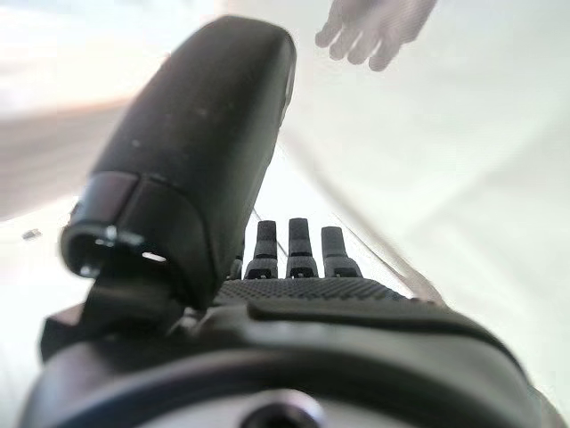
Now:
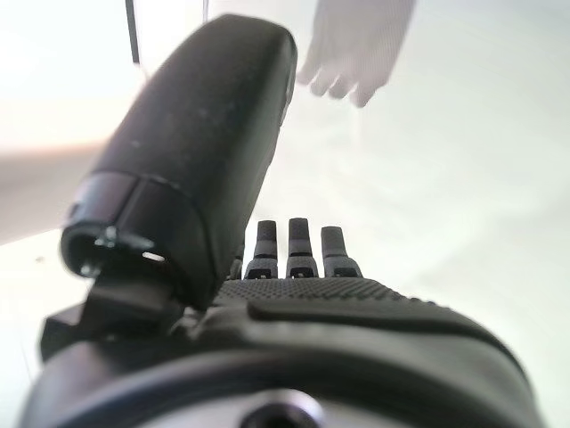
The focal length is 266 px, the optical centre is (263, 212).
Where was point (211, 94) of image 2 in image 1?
on the gripper
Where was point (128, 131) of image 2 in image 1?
on the gripper
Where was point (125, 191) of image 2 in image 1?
on the gripper
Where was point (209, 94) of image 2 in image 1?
on the gripper
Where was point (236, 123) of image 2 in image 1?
on the gripper
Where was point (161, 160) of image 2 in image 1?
on the gripper
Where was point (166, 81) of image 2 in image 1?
on the gripper
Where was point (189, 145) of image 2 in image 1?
on the gripper
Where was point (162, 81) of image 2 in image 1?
on the gripper
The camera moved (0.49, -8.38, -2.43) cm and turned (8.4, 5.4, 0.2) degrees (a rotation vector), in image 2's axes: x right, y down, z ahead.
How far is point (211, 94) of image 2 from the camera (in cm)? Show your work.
Same point in image 1: it moves with the camera, so can't triangulate
Estimated depth ≈ 6.2 cm
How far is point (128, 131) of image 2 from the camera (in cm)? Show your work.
Same point in image 1: it moves with the camera, so can't triangulate
Estimated depth ≈ 5.6 cm
